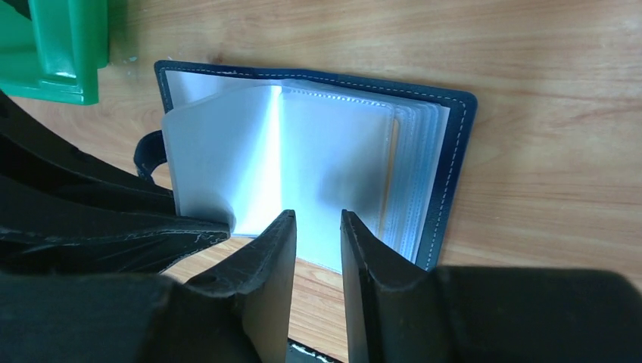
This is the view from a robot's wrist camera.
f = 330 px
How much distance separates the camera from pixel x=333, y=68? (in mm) Around 146 mm.
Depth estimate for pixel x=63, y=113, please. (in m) About 0.299 m from the camera.
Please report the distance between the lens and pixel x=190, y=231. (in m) The depth is 0.163 m.
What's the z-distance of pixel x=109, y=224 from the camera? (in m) The depth is 0.132 m.
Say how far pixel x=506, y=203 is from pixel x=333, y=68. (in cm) approx 9.3 cm
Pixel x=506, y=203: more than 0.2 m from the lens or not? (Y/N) N.
